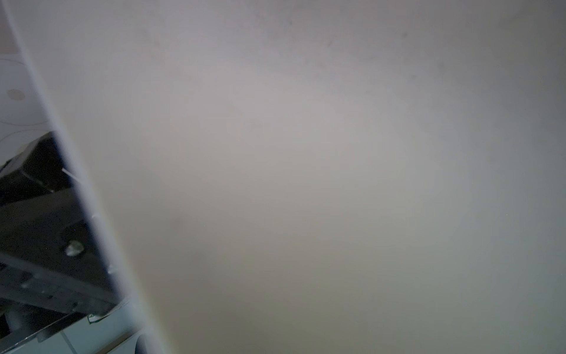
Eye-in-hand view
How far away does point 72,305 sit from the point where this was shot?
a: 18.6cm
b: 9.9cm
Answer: b
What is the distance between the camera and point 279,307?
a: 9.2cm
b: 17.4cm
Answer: a
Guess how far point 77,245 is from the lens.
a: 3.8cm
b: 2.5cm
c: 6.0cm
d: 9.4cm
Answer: d
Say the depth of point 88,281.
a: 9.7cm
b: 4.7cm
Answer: a
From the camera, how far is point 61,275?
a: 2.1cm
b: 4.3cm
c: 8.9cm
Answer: c
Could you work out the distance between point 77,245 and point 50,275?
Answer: 1.3cm
